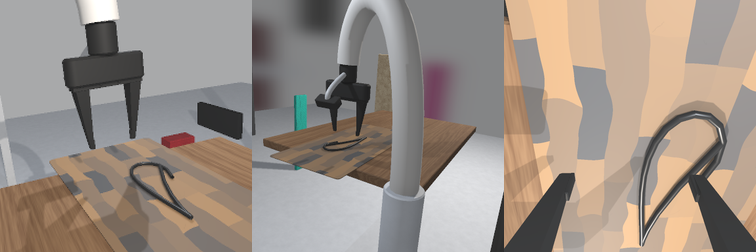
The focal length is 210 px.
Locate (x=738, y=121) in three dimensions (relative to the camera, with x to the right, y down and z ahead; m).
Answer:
(0.098, -0.003, 0.188)

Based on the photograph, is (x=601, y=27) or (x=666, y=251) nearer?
(x=601, y=27)

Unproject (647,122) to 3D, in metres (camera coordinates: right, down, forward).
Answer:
(0.016, -0.003, 0.186)

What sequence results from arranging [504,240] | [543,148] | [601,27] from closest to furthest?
1. [601,27]
2. [543,148]
3. [504,240]

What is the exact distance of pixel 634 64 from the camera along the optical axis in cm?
15.9

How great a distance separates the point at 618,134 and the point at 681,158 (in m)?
0.069

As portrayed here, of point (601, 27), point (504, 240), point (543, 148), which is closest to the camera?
point (601, 27)

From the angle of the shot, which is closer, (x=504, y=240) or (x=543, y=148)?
(x=543, y=148)

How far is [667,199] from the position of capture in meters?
0.231

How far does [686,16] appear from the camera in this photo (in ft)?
0.471

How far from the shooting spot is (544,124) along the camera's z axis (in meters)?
0.185

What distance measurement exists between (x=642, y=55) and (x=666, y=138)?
0.261 feet

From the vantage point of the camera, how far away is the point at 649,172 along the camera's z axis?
0.713 feet

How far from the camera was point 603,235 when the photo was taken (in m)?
0.272

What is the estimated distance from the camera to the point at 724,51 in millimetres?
156

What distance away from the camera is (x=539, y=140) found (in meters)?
0.193

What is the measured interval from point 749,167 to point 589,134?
168mm

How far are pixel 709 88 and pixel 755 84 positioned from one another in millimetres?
37

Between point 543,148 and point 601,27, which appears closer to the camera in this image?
point 601,27

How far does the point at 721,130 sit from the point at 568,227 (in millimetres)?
216

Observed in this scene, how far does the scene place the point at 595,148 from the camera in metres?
0.200

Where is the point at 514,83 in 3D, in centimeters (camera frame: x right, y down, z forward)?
(-9.2, -3.4, 16.7)
